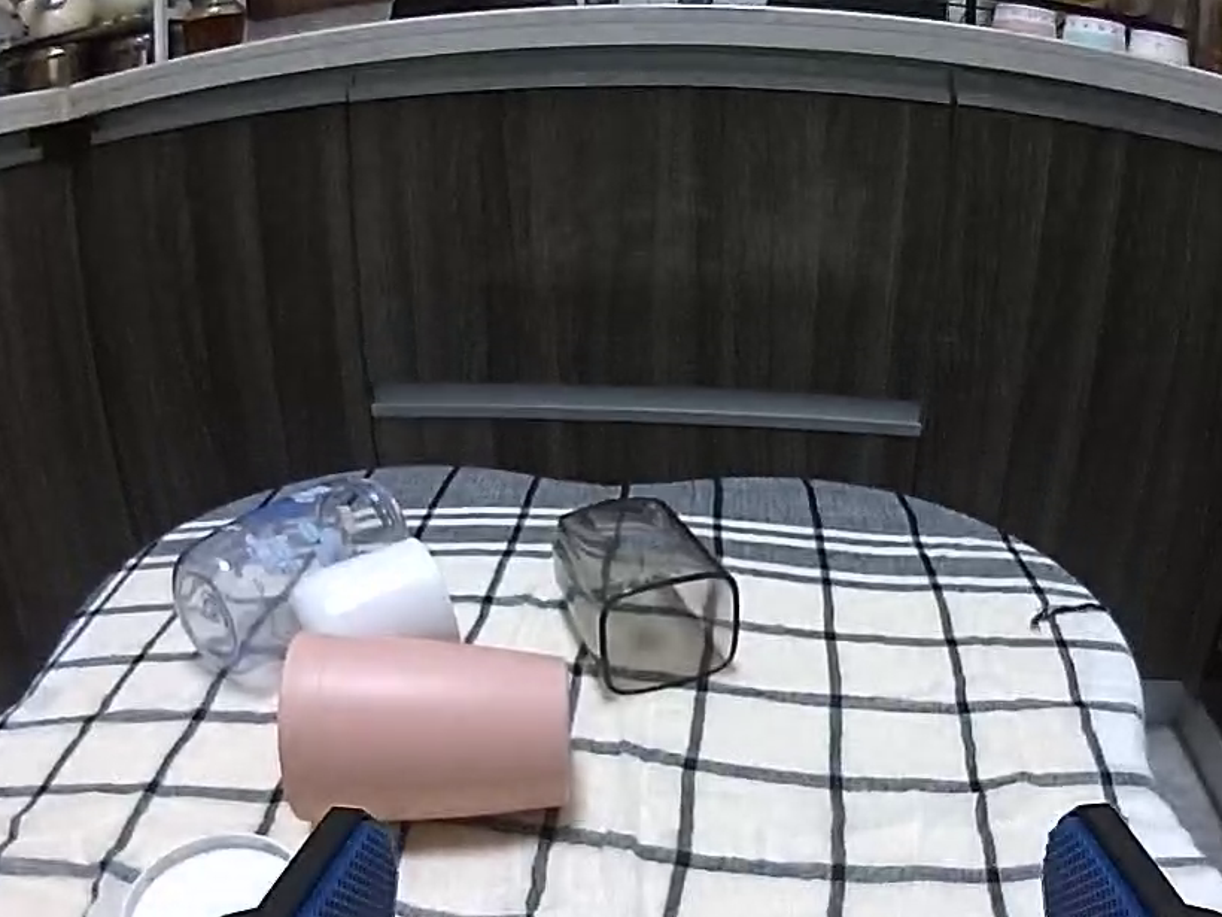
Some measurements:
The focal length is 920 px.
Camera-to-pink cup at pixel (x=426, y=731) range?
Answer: 12.2 inches.
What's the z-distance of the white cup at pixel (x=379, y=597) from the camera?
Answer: 14.8 inches.
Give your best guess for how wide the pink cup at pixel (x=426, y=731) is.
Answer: 2.7 inches.
